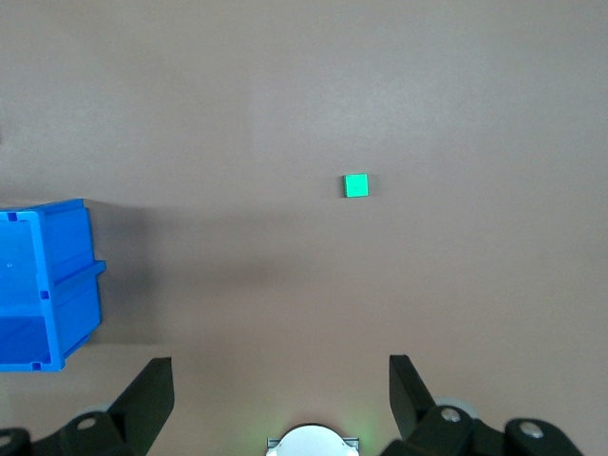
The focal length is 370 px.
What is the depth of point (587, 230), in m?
0.648
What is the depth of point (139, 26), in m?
0.594
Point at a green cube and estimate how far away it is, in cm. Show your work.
Pixel: (355, 182)
Opposite edges: (344, 185), (368, 185)
Span in pixels = 368 - 344 = 24 px
Physical span ~ 3.9 cm
Distance = focal length * physical span / span in pixels = 370 * 3.9 / 24 = 60.1 cm
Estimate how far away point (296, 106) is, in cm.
61.6
